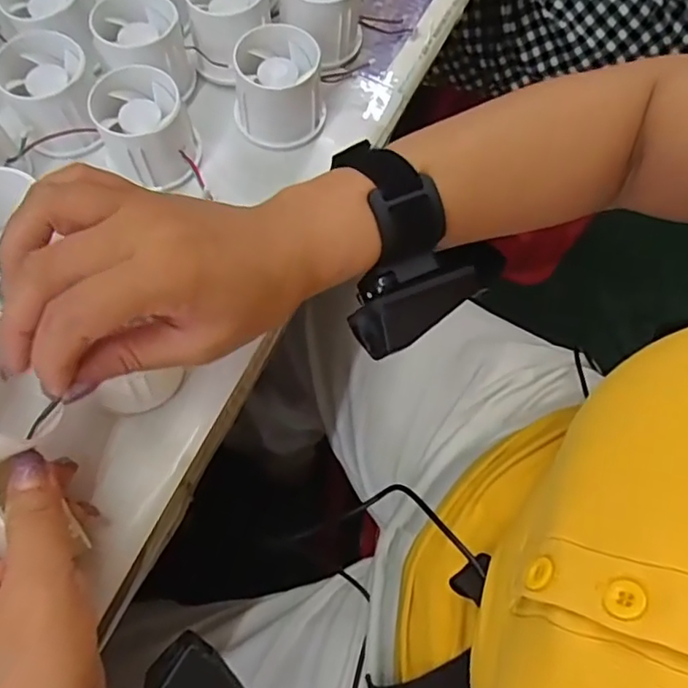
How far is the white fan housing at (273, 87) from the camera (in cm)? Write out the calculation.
Opposite edges: (279, 23), (279, 149)
Real span ≈ 7.8 cm
Span in the image = 149 - 23 = 126 px
Focal length ≈ 580 px
Depth = focal length · real span / span in the image = 580 · 7.8 / 126 = 35.9 cm
